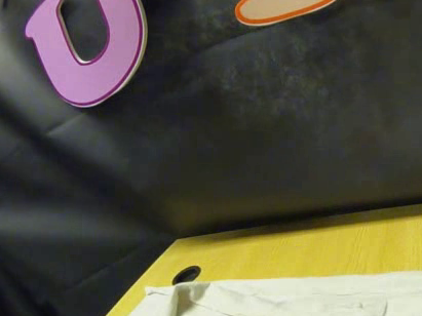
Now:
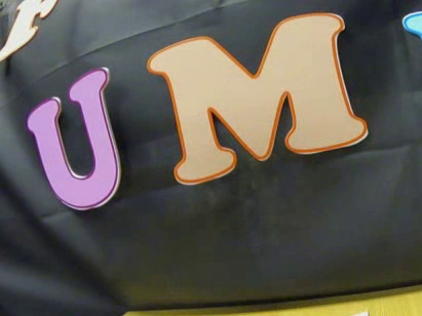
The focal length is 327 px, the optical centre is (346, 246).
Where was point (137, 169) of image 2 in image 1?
[173, 26]
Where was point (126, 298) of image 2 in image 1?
[171, 220]
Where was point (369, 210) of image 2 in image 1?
out of view
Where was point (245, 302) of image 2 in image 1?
[348, 212]
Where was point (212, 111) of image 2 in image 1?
out of view
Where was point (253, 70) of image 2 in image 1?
out of view
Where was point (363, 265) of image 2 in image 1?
out of view
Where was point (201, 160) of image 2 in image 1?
out of view
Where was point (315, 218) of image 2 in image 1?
out of view
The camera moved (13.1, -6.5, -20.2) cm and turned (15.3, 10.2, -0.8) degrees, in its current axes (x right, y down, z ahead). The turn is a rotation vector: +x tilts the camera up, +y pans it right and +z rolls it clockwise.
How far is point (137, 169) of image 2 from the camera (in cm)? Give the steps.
Match in image 1: (173, 26)
Lens distortion: too large to triangulate
Depth: about 48.9 cm
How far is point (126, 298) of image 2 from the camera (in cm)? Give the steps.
Match in image 1: (171, 220)
Lens distortion: too large to triangulate
Depth: about 64.3 cm
